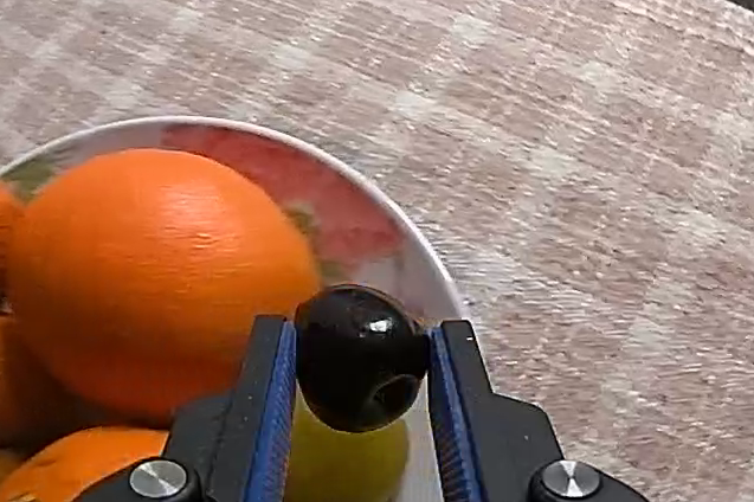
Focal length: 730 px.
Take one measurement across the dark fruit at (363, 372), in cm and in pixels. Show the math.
Actual size ≈ 2.6 cm
Opposite edges: (360, 286), (366, 433)
Apparent size = √((366 - 360)² + (433 - 286)²) = 147 px
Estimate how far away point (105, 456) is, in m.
0.126
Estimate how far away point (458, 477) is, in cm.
8.4
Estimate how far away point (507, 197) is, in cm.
21.2
